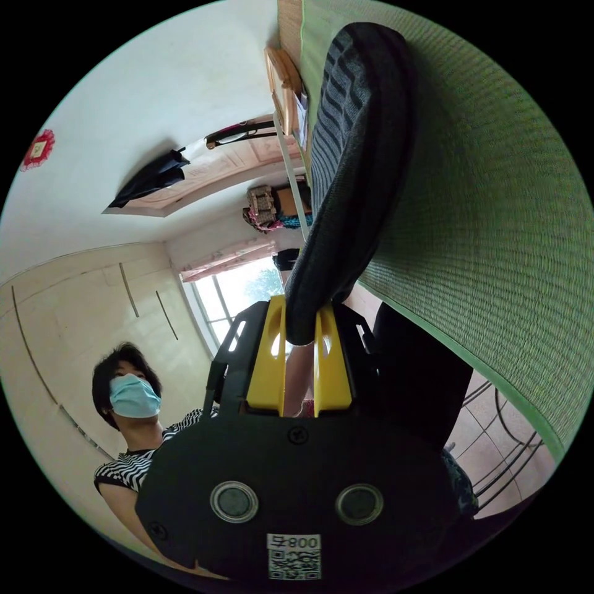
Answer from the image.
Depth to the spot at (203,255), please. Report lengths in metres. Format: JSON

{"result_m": 2.80}

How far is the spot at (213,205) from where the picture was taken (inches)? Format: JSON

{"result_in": 78}

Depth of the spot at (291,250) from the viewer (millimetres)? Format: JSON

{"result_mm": 2867}

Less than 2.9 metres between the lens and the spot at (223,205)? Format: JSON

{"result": true}

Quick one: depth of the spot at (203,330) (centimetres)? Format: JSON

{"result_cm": 342}

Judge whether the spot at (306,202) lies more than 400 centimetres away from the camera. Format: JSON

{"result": false}

